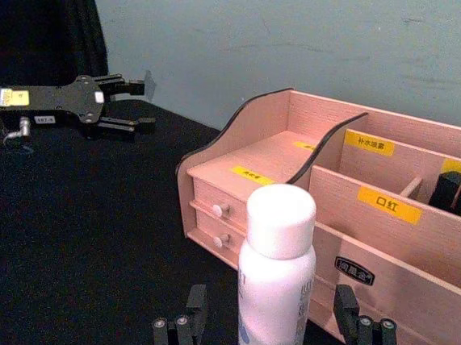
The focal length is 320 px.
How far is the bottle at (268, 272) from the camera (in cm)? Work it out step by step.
Real size: about 4.1 cm
Endpoints: (238, 272), (314, 272)
Size in the image = 314 - 238 = 76 px
Distance from the camera = focal length * real size / size in the image = 320 * 4.1 / 76 = 17.3 cm
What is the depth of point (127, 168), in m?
0.509
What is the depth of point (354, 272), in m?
0.229
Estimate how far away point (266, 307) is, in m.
0.174
